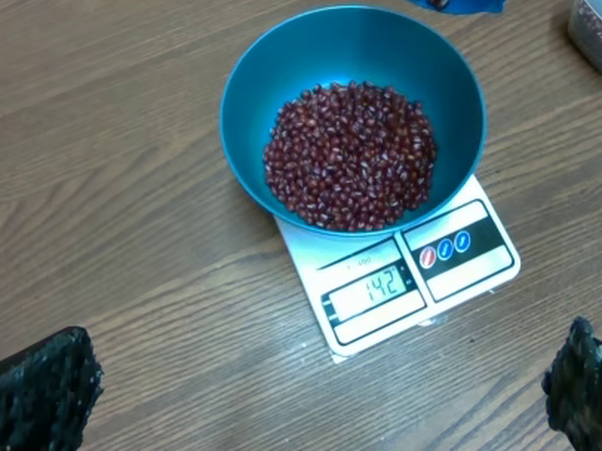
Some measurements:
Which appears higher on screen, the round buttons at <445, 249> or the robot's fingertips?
the round buttons at <445, 249>

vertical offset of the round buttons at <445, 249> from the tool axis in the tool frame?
down 4.9 inches

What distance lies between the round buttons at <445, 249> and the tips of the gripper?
roughly 10.6 inches

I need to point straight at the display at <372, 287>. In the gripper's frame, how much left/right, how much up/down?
right 1.1 inches, then down 5.6 inches

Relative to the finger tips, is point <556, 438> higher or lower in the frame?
lower

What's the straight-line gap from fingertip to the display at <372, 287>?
roughly 9.9 inches

